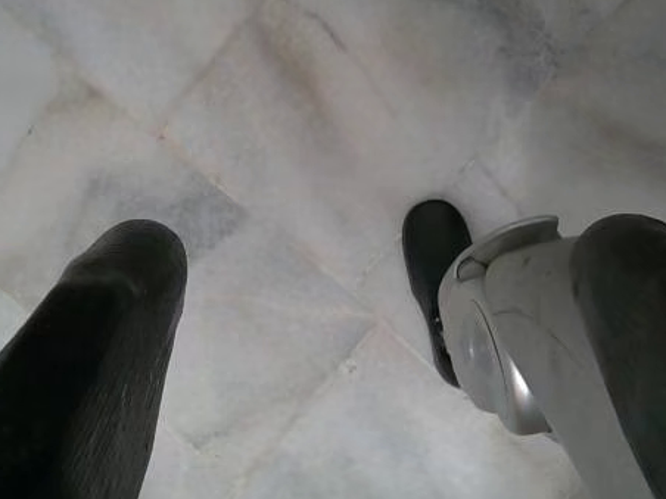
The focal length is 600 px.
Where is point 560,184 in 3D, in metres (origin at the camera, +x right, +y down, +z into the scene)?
(0.224, -0.064, 0.586)

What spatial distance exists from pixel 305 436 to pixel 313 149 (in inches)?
11.80

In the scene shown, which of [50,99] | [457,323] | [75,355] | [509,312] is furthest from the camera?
[50,99]

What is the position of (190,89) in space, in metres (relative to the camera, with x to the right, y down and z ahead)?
(-0.146, -0.165, 0.609)

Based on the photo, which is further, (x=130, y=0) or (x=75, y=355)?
(x=130, y=0)

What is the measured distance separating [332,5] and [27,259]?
0.42 meters

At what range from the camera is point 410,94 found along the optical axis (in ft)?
1.94

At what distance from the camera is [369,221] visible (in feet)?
2.00

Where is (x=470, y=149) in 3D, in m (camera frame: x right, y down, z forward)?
(0.137, -0.099, 0.591)

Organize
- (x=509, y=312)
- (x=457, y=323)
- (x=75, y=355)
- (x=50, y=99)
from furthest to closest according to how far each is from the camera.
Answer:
(x=50, y=99) → (x=457, y=323) → (x=509, y=312) → (x=75, y=355)

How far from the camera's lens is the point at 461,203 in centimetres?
59.8

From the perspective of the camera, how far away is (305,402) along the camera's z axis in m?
0.64

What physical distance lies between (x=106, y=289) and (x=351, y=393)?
577 millimetres

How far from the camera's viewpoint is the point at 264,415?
2.109 ft

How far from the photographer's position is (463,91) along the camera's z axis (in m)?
0.58

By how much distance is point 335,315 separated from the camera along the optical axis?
2.045ft

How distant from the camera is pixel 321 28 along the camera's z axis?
0.59 m

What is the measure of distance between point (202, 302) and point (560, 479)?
0.41 meters

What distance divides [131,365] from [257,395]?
58.6cm

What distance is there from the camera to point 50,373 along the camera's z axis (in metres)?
0.06

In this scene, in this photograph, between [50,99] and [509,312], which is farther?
[50,99]

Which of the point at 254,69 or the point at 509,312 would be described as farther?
the point at 254,69

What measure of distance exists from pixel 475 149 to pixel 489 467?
12.82 inches
